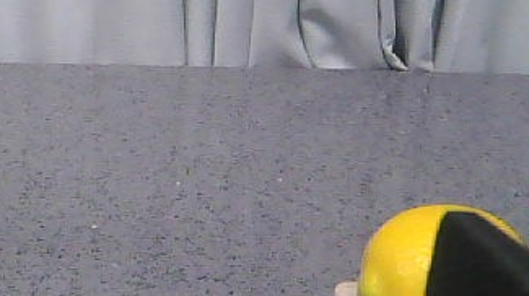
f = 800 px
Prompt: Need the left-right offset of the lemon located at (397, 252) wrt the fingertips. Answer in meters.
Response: right 0.107m

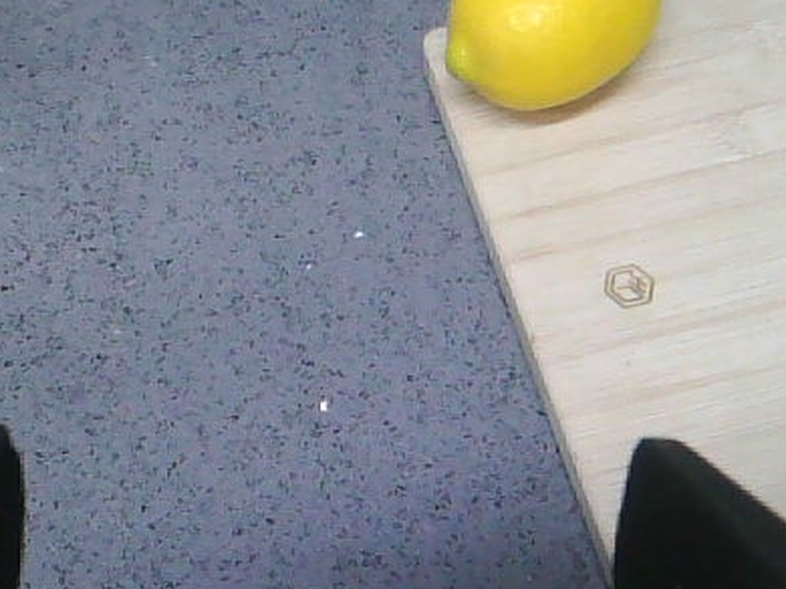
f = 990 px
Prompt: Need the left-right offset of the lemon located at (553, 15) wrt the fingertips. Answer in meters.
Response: right 0.084m

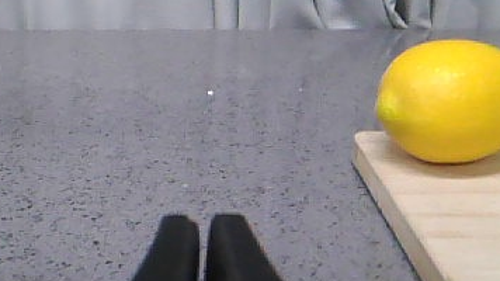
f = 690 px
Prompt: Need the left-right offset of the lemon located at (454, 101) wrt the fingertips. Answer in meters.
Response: right 0.127m

